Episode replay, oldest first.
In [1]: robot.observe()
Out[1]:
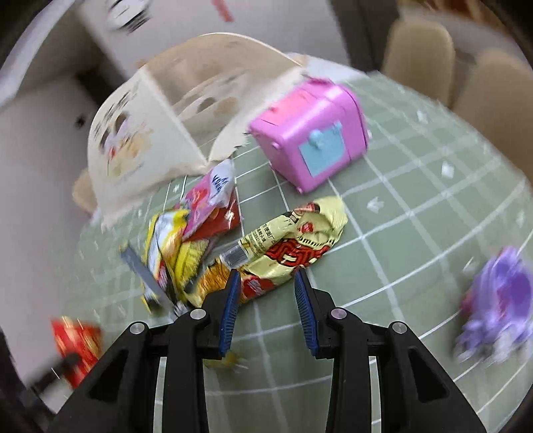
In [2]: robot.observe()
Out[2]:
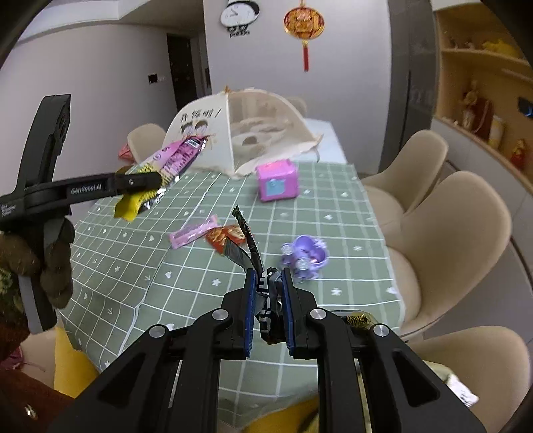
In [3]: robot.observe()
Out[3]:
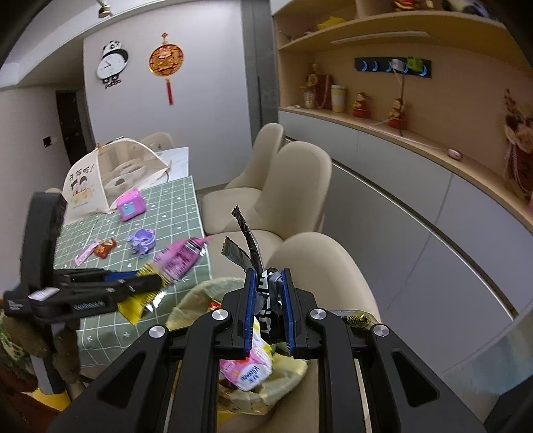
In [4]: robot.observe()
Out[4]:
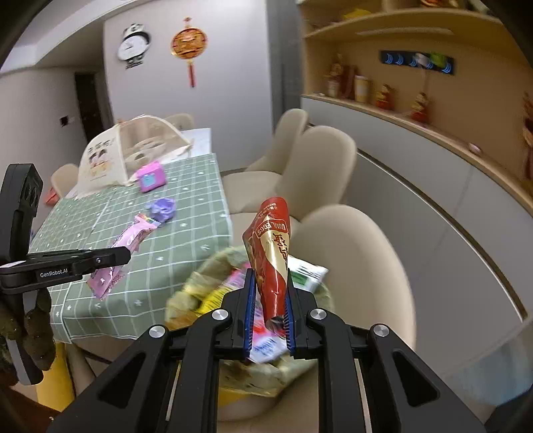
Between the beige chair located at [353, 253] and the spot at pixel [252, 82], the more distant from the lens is the spot at pixel [252, 82].
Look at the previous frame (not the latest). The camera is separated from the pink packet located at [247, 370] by 23 cm.
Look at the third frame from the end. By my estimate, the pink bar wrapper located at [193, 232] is 41 cm from the camera.
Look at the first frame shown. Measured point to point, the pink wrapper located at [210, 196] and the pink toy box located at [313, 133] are 11 cm apart.
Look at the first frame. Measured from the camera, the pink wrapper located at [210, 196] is 19 cm away.
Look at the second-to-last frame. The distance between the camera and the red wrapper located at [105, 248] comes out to 45 cm.
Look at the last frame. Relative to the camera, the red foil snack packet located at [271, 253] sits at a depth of 10 cm.
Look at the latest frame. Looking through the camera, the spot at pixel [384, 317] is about 17 cm away.
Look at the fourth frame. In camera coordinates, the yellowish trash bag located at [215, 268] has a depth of 32 cm.
